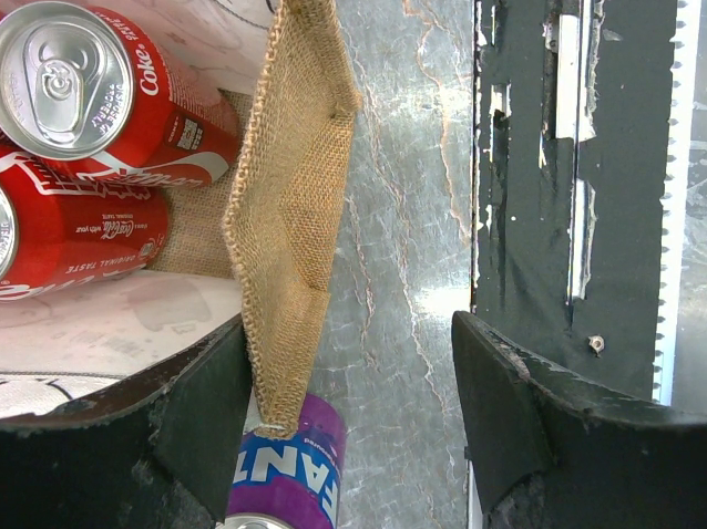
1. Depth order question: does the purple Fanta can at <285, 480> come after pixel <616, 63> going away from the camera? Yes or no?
No
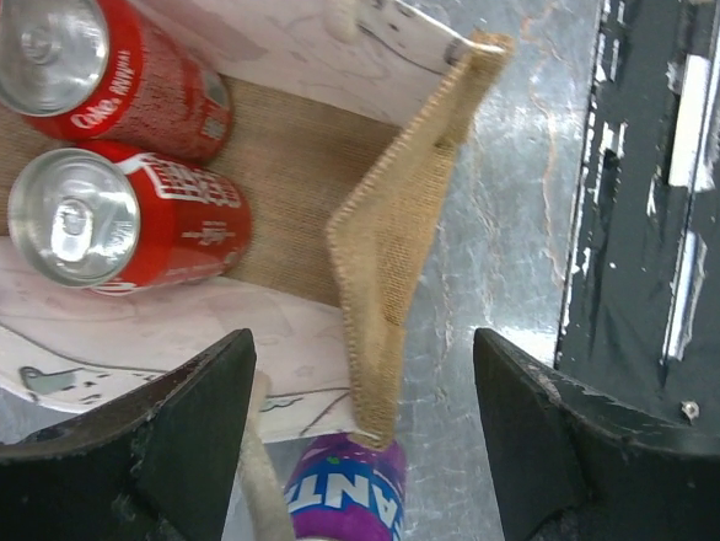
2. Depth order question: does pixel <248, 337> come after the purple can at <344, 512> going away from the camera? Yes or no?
No
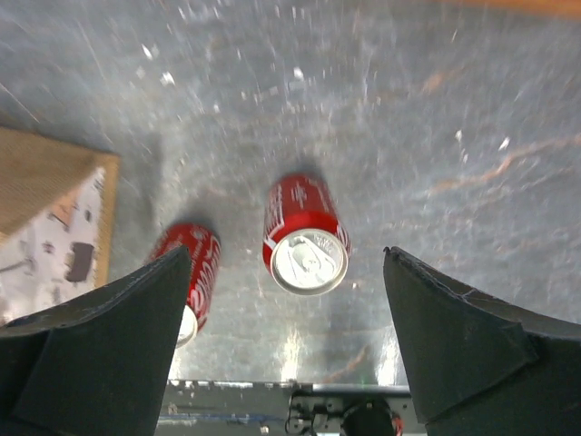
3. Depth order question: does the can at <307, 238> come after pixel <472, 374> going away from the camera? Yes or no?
Yes
